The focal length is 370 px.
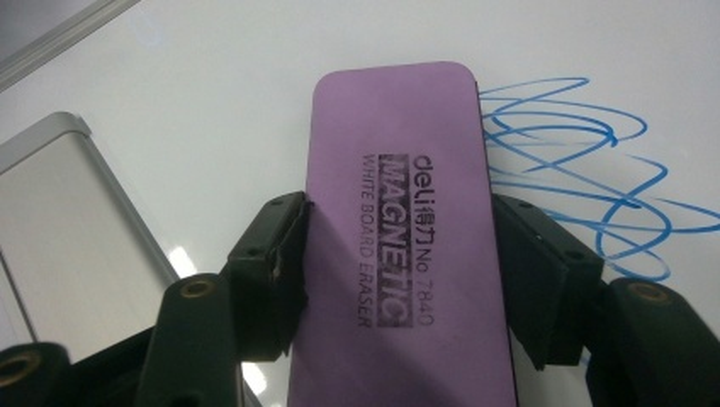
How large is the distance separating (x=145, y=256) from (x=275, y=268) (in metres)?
0.094

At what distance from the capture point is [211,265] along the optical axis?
13.2cm

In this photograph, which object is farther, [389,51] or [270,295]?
[389,51]

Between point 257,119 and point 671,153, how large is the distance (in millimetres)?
152

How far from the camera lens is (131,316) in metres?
0.127

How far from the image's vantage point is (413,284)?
0.078 m

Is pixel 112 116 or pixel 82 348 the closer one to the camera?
pixel 82 348

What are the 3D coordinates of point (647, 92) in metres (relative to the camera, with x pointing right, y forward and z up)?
(0.105, 0.133, 0.040)

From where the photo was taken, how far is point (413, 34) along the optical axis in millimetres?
159

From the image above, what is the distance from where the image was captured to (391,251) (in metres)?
0.081

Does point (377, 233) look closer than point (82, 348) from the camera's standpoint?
Yes

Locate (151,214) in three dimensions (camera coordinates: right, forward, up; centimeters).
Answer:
(-8.2, 14.5, -0.5)

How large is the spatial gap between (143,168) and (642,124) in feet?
0.630

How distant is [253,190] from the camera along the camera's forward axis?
5.57 inches

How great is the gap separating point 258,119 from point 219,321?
0.373 ft

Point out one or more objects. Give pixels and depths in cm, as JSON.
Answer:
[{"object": "blue scribble", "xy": [578, 161], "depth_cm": 12.7}, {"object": "purple whiteboard eraser", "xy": [408, 221], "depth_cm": 8.2}]

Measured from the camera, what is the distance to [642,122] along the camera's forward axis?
0.129 m

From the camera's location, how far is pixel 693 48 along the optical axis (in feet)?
0.450
